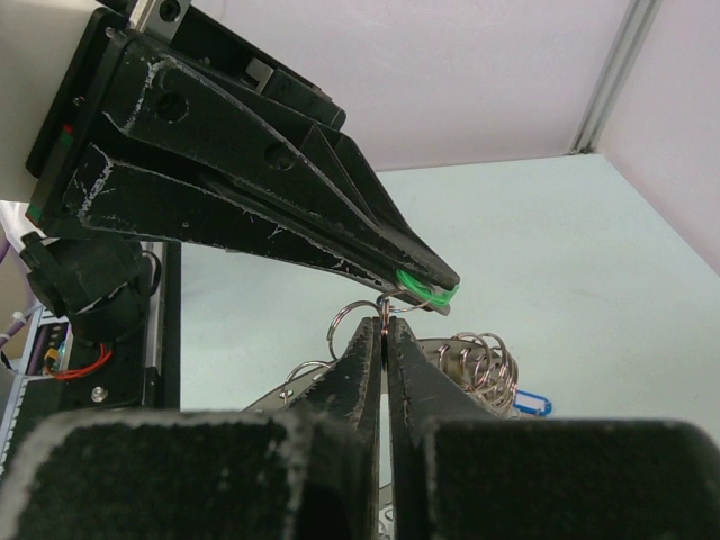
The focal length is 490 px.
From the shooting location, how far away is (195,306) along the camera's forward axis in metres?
0.567

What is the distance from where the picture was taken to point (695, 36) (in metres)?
0.638

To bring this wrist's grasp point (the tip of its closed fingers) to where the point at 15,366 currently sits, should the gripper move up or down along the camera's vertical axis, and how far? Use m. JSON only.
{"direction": "down", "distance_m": 0.080}

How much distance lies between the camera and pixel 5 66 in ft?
0.396

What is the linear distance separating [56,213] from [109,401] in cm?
39.0

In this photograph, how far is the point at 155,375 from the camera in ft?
1.639

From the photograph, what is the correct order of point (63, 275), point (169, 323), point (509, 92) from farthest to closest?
point (509, 92) > point (169, 323) > point (63, 275)

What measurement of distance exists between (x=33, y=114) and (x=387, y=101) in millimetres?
675

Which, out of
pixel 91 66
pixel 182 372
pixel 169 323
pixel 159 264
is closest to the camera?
pixel 91 66

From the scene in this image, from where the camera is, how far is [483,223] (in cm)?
69.1

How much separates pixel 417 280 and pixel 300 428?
5.60 inches

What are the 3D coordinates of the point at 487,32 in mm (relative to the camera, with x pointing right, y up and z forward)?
(190, 353, 705)

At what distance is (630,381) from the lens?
0.519 m

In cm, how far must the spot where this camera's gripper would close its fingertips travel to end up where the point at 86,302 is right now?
38.0

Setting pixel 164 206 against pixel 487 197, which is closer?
pixel 164 206

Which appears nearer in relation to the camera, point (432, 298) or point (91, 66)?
point (91, 66)

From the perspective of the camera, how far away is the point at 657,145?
725 millimetres

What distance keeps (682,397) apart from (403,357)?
0.542 meters

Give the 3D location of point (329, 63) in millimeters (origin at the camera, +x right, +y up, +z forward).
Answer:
(-44, 295, 695)

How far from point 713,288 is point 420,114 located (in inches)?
19.58

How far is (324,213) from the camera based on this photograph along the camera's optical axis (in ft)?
0.515

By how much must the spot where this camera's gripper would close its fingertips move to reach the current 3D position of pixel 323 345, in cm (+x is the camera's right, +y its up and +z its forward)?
(-4.8, -6.6, 38.6)

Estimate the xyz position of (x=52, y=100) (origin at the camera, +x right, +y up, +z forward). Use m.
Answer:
(-0.082, 0.045, 0.133)

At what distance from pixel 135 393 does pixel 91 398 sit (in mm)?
40

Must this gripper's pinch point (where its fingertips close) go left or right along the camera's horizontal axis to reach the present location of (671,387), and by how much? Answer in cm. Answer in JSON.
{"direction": "right", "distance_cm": 33.8}

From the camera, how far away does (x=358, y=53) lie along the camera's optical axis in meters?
0.692

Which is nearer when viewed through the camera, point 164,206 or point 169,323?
point 164,206
